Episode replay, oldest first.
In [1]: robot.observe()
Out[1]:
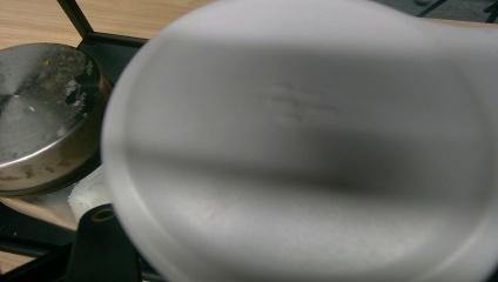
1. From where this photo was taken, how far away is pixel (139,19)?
approx. 0.315 metres
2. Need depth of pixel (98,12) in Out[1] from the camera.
approx. 0.319 metres
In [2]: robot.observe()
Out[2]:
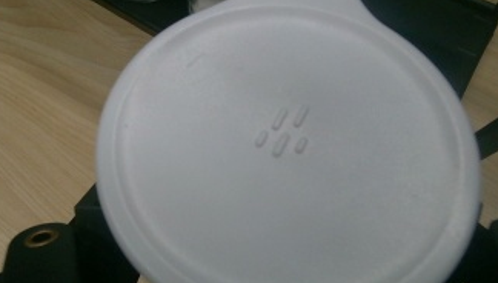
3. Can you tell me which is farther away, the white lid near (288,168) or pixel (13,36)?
pixel (13,36)
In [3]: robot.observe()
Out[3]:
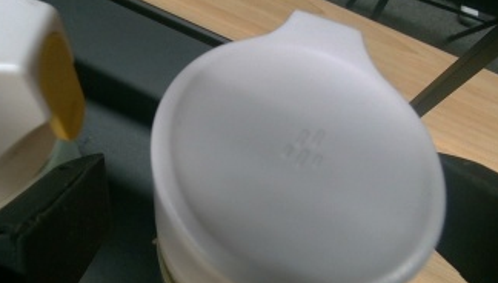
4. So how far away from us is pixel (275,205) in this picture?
approx. 0.074 metres
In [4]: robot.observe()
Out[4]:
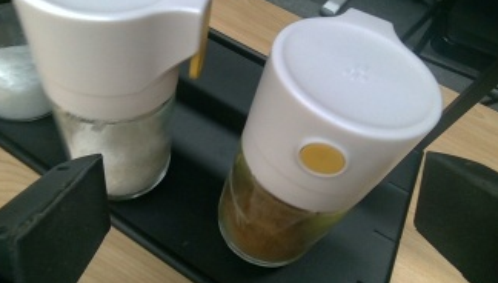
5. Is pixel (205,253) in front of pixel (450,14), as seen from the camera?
yes
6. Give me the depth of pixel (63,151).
approx. 0.206 metres
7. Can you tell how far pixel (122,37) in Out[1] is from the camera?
approx. 0.280 metres
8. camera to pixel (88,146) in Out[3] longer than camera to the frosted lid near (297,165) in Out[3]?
yes
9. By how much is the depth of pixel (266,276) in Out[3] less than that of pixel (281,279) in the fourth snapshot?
0.123 metres
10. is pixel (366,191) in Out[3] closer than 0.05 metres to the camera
no
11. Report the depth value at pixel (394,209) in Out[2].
approx. 0.061 metres
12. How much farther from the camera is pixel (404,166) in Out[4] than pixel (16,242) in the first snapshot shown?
0.091 metres
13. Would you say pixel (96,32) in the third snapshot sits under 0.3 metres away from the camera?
yes
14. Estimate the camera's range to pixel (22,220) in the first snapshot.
approx. 0.177 metres
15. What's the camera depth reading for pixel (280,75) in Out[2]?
approx. 0.073 metres
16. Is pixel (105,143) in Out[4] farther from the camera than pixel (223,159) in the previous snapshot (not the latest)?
yes
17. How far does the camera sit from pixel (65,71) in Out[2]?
approx. 0.266 metres
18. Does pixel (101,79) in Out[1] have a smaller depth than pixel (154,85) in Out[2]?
no
